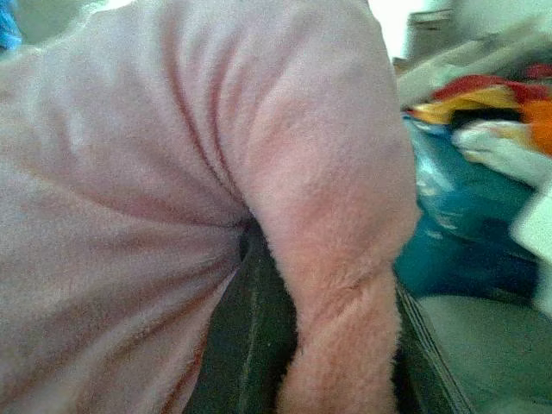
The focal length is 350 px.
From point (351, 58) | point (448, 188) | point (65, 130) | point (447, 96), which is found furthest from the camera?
point (447, 96)

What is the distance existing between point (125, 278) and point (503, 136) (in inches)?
32.33

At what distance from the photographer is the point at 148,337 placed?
8.4 cm

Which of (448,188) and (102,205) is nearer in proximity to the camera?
(102,205)

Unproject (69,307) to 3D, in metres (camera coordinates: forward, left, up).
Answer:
(0.078, 0.046, -0.023)

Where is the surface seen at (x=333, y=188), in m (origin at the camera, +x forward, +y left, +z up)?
(0.061, -0.010, 0.003)

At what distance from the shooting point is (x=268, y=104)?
0.248 ft

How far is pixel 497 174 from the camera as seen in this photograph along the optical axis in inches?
27.67

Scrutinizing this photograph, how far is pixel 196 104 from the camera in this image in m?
0.089

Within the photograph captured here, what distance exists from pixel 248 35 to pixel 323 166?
4.2 centimetres

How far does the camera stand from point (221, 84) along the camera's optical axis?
0.084 m

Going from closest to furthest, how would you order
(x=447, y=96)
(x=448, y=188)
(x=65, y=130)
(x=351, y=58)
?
(x=351, y=58) → (x=65, y=130) → (x=448, y=188) → (x=447, y=96)

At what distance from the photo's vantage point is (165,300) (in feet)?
0.289

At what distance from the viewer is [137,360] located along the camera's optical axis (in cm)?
8.2

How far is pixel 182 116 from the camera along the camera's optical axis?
0.303ft

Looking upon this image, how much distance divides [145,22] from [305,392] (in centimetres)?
10.3

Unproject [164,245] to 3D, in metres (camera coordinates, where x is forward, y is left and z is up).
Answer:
(0.092, 0.029, -0.011)

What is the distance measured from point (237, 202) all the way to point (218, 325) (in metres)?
0.039

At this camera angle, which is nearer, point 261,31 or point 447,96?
point 261,31

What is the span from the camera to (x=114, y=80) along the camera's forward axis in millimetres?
98

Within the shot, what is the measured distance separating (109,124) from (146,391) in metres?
0.068

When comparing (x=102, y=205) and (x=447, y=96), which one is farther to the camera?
(x=447, y=96)

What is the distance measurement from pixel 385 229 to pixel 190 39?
71 millimetres
